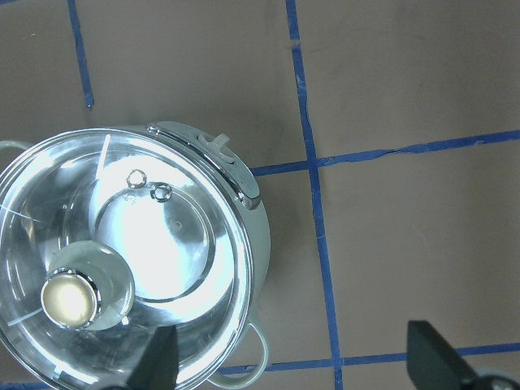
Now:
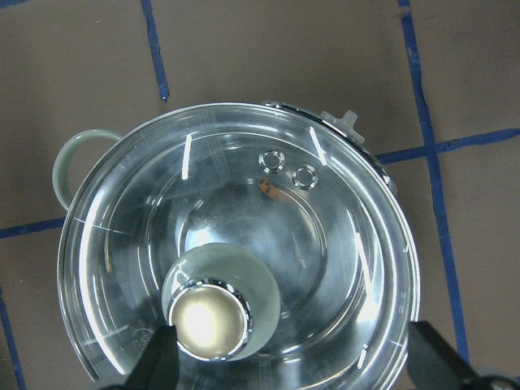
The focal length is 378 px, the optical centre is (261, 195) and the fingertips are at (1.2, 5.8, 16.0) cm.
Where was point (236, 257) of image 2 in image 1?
[103, 253]
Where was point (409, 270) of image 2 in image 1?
[246, 269]
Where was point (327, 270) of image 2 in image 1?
[213, 262]
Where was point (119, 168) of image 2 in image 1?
[24, 175]
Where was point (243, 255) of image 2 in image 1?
[110, 251]
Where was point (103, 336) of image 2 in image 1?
[20, 318]
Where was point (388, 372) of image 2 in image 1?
[224, 351]
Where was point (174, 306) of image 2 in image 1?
[45, 287]
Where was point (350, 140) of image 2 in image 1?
[211, 161]
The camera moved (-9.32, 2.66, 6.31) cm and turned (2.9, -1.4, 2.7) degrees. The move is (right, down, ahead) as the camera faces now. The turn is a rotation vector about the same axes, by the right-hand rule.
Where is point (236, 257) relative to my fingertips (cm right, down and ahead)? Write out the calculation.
Match in image 1: (103, 253)
Lens distortion: small
With the camera's turn undone = (103, 253) rotated by (-2.9, 1.4, -2.7) degrees = (116, 279)
Disparity in x = 116 - 236 = -120 px
Pixels from centre = 116 - 261 = -145 px
Depth = (focal length * move right - pixels from centre * move ahead) / disparity = (378 * (-9.32) - (-145) * 6.31) / (-120) = (-3522.96 - (-914.95)) / (-120) = -2608.01 / (-120) = 21.7 cm
Right of the camera = (x - centre x) * depth / focal length = (236 - 261) * 21.7 / 378 = -1.4 cm
Down from the camera = (y - centre y) * depth / focal length = (257 - 195) * 21.7 / 378 = 3.6 cm
From the fingertips = (right, down, depth) - fingertips = (-1.4, 3.6, 21.7) - (1.2, 5.8, 16.0) = (-2.6, -2.2, 5.7) cm
Between the fingers? no
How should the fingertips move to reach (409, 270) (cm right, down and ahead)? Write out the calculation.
Match in image 1: (246, 269)
Lens distortion: small
With the camera's turn undone = (246, 269) rotated by (-2.9, 1.4, -2.7) degrees = (259, 289)
Disparity in x = 259 - 409 = -150 px
Pixels from centre = 259 - 261 = -2 px
Depth = (focal length * move right - pixels from centre * move ahead) / disparity = (378 * (-9.32) - (-2) * 6.31) / (-150) = (-3522.96 - (-12.62)) / (-150) = -3510.34 / (-150) = 23.4 cm
Right of the camera = (x - centre x) * depth / focal length = (409 - 261) * 23.4 / 378 = 9.2 cm
Down from the camera = (y - centre y) * depth / focal length = (270 - 195) * 23.4 / 378 = 4.6 cm
From the fingertips = (right, down, depth) - fingertips = (9.2, 4.6, 23.4) - (1.2, 5.8, 16.0) = (8.0, -1.2, 7.4) cm
Between the fingers? no
